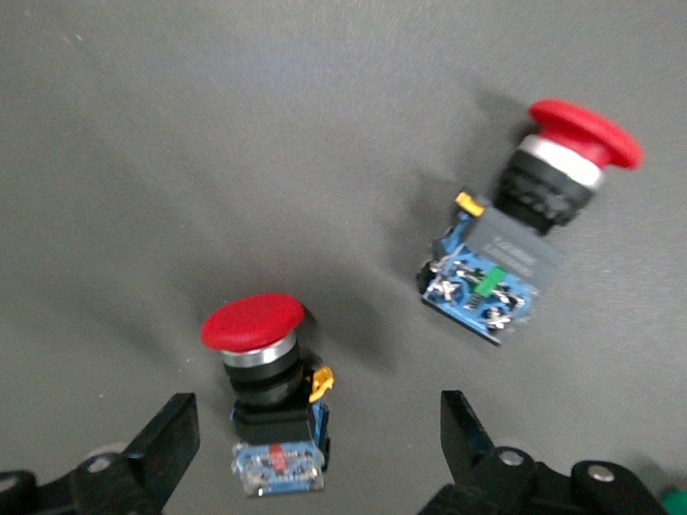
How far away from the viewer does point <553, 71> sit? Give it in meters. ~0.147 meters
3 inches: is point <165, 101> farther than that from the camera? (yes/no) yes
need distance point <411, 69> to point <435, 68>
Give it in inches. ~0.3 inches
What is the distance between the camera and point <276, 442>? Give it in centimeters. ~14.8 centimeters
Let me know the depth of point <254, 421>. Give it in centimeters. ~14.7 centimeters
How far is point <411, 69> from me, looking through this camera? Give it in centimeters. ~15.0 centimeters
